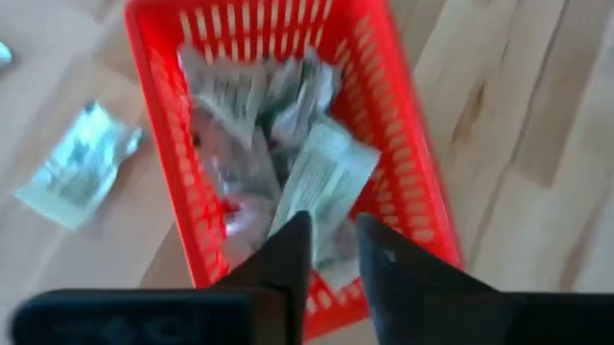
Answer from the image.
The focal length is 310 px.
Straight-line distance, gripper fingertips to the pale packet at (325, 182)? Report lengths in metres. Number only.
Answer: 0.043
